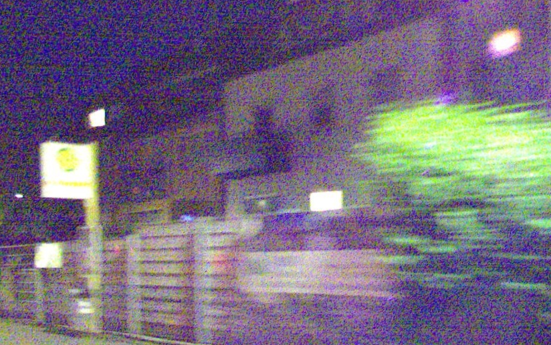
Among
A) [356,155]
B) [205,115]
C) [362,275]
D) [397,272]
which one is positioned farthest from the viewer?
[205,115]

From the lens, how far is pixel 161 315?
36.8ft

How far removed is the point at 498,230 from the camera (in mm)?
6054

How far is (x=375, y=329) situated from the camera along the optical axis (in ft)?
24.3

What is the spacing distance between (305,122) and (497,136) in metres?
14.4

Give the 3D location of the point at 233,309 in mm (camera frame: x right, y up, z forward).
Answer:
(-588, -1905, 9673)

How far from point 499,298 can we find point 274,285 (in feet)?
11.7

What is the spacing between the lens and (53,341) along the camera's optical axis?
11.8 meters

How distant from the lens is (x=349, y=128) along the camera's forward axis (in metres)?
19.2

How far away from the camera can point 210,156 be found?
22.6 metres

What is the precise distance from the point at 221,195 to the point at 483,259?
59.4 feet

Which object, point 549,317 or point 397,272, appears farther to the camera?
point 397,272

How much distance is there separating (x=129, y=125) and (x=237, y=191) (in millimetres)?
10946

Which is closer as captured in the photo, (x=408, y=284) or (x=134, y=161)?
(x=408, y=284)

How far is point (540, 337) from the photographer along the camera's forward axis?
18.5 feet

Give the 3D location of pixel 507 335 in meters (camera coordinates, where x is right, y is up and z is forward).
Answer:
(2.18, -1.48, 5.92)

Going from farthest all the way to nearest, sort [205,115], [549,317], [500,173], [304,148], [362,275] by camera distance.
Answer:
[205,115] → [304,148] → [362,275] → [500,173] → [549,317]

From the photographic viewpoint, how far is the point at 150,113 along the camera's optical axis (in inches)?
1259

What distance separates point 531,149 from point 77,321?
349 inches

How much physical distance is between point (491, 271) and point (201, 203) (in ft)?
74.5

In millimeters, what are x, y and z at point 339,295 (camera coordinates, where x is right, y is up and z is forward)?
(767, -1426, 7927)

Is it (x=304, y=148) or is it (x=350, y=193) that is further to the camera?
(x=304, y=148)

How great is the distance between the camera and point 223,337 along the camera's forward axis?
980cm
